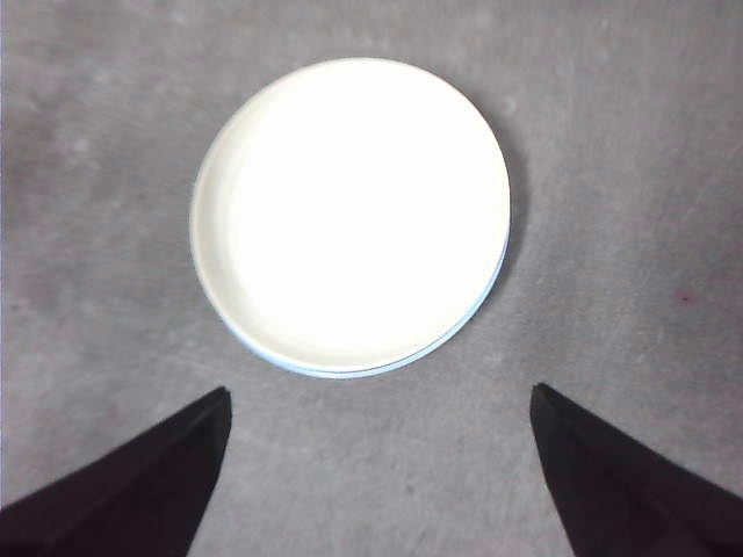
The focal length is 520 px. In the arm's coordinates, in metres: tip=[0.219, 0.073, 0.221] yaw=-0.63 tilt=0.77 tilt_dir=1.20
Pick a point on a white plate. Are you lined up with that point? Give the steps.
White plate: at (350, 209)
Going straight down, the gripper lands at: (463, 448)
Error right in the picture: about -0.067 m
Error up in the picture: about 0.155 m
Picture right, in the arm's axes = (cos(yaw), sin(yaw)) = (cos(-0.63), sin(-0.63)) = (0.808, -0.589)
Picture up, in the arm's axes = (-sin(yaw), cos(yaw)) = (0.589, 0.808)
Move = error right * picture right + error up * picture up = -0.067 * (0.808, -0.589) + 0.155 * (0.589, 0.808) = (0.037, 0.165) m
Goal = tip + move = (0.219, 0.073) + (0.037, 0.165) = (0.256, 0.238) m
Length of the move = sqrt(0.037^2 + 0.165^2) = 0.169 m
Lined up (within 0.02 m)? 0.169 >= 0.02, so no
